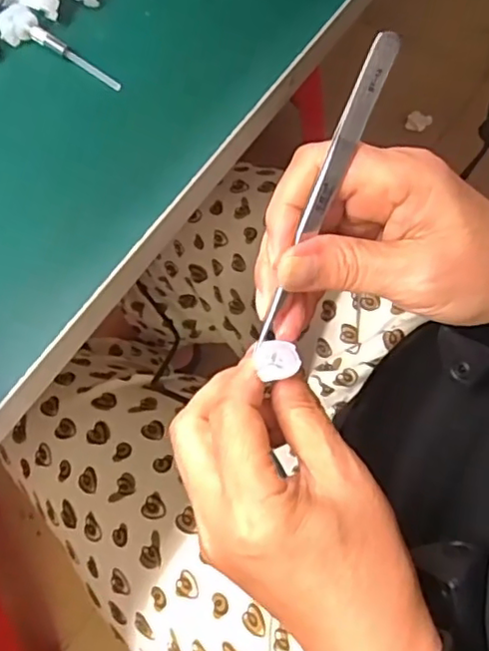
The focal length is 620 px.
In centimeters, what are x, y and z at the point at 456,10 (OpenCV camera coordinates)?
(39.9, -59.3, 111.0)

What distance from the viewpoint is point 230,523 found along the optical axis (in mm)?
225

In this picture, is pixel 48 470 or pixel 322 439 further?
pixel 48 470

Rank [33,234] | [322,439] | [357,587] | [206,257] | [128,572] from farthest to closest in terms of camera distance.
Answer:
[206,257] → [128,572] → [33,234] → [322,439] → [357,587]

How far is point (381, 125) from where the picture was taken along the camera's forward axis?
118.4cm

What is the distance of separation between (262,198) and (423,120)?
64.6cm

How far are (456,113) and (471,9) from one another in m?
0.191

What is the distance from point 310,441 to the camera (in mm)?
252

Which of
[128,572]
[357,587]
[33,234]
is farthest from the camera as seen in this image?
[128,572]

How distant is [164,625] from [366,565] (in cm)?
23.9

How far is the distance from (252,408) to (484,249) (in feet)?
0.359

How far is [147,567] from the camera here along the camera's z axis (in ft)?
1.393

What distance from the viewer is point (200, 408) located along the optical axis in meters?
0.261

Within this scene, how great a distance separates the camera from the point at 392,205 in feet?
0.770

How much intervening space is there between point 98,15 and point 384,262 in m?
0.200

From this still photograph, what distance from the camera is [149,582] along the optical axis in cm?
42.3

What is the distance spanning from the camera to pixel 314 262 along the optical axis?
233 mm

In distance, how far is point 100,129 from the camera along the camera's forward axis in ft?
0.955

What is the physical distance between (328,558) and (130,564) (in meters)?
0.247

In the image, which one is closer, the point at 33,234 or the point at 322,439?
the point at 322,439

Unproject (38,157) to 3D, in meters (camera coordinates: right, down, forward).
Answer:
(-0.098, -0.081, 0.292)

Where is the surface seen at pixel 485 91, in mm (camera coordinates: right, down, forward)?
(484, -470, 1193)

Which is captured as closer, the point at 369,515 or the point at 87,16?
the point at 369,515
